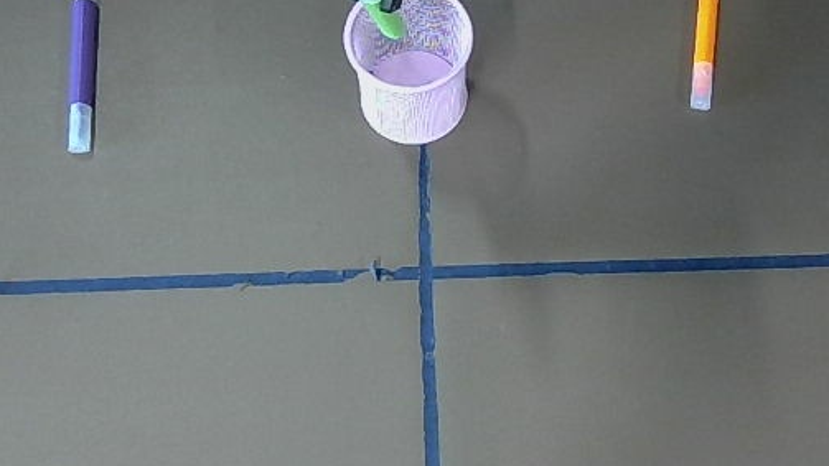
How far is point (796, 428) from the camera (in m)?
0.800
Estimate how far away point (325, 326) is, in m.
0.813
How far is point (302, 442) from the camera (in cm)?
78.1
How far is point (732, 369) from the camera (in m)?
0.815
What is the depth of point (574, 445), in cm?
78.9
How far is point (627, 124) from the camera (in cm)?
89.0
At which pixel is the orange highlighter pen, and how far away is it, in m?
(704, 50), 0.916 m
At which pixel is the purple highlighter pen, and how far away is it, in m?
(84, 9), 0.902 m
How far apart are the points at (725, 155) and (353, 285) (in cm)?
30.3
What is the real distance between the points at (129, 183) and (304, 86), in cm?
15.0
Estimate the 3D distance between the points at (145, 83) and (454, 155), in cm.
24.8
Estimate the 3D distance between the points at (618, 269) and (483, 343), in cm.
11.4
